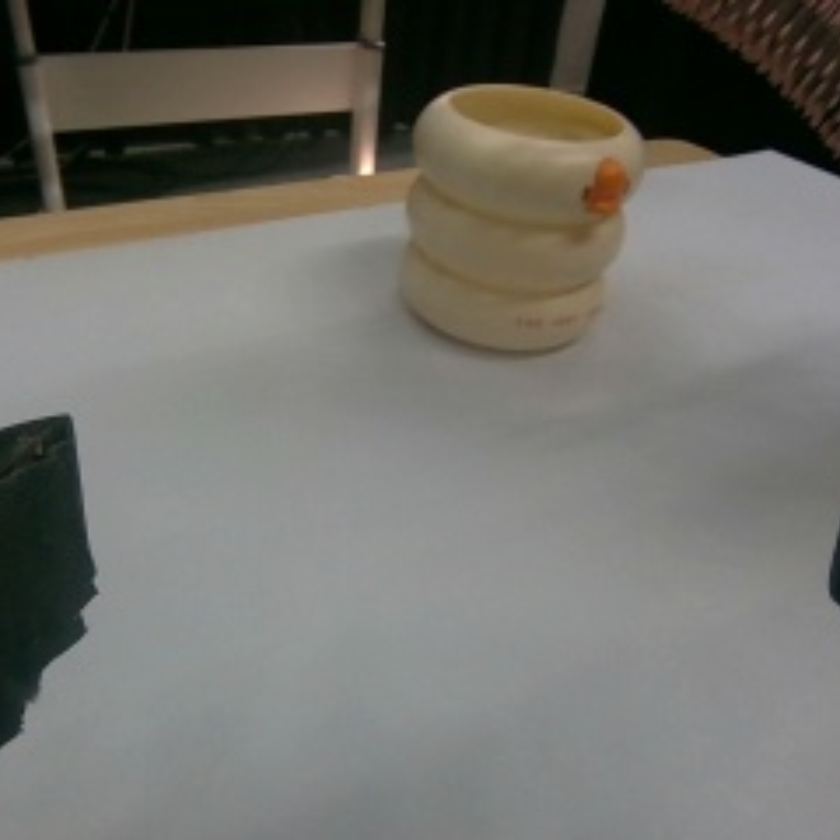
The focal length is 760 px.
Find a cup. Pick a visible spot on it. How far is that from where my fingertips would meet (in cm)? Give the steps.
Where the fingertips would meet: pixel (453, 471), depth ≈ 11.4 cm
Cup: pixel (523, 218), depth ≈ 31.6 cm
Ahead = object depth − fingertip depth = 31.6 − 11.4 = 20.2 cm
Right of the fingertips ≈ 4.6 cm
Down from the fingertips ≈ -9.2 cm
Total distance = √(ahead² + right² + down²) = √(20.2² + 4.6² + (-9.2)²) = 22.7 cm
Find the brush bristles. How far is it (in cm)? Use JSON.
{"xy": [820, 68], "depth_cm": 20.2}
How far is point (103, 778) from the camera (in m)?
0.19
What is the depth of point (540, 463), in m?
0.30
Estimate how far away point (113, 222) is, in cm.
48.2
